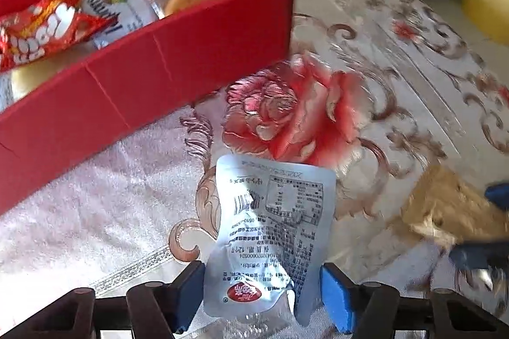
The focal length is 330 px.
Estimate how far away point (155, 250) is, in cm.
16.8
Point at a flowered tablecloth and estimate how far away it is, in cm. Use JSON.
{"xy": [375, 44], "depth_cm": 21.5}
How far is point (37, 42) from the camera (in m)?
0.15
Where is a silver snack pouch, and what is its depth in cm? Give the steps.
Position in the image: (270, 235)
Edge pixels: (217, 235), (327, 247)
Size in the image = sqrt((327 - 217)**2 + (247 - 235)**2) = 111 px
True size ~ 5.2 cm
Depth = focal length * true size / size in the image = 330 * 5.2 / 111 = 15.5 cm
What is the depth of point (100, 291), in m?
0.16
